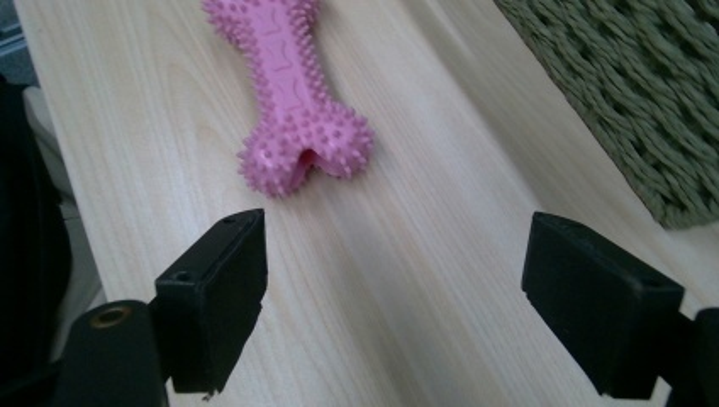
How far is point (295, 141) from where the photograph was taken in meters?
0.152

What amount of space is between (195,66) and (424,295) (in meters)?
0.167

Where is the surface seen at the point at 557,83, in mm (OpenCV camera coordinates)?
(99, -59, 182)

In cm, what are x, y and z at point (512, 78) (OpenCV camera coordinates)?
(7.8, -6.3, 18.5)

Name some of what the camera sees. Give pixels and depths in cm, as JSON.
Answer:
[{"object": "toy", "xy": [299, 94], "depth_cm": 15.8}]

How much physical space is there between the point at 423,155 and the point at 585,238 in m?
0.105

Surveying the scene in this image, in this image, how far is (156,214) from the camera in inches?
6.93

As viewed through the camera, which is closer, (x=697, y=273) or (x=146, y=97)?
(x=697, y=273)

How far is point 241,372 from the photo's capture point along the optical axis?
15.4 cm

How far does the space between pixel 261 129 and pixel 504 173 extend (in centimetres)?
11.1

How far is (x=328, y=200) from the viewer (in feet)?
0.568

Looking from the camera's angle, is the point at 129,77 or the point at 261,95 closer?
the point at 261,95

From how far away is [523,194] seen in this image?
0.555 ft

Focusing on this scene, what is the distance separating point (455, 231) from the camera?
0.166 metres

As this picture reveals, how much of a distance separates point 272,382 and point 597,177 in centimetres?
17.1

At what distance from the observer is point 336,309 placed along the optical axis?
0.159 meters

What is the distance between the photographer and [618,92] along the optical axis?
16.5 centimetres
